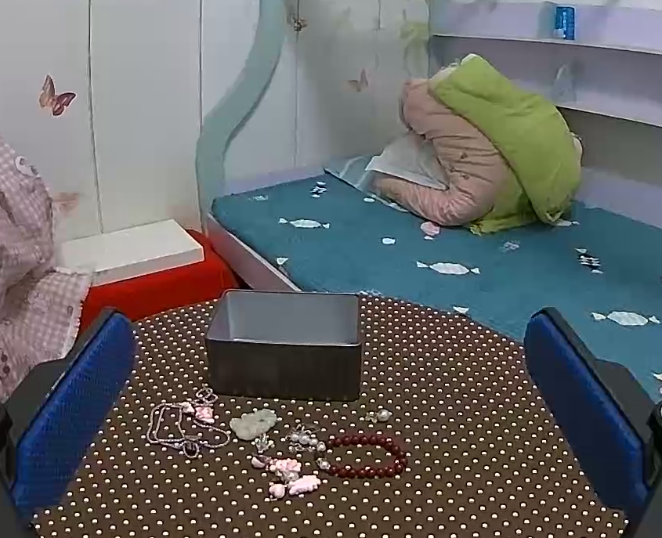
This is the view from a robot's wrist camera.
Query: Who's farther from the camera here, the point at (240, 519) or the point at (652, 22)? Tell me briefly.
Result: Probably the point at (652, 22).
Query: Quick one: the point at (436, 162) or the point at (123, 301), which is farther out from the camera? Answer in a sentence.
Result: The point at (436, 162) is more distant.
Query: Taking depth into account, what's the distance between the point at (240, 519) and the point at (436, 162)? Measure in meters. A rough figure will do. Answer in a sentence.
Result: It comes to 1.4 m.
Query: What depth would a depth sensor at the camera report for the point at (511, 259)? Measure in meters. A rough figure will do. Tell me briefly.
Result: Roughly 1.3 m.
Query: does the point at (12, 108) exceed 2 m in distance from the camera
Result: No.
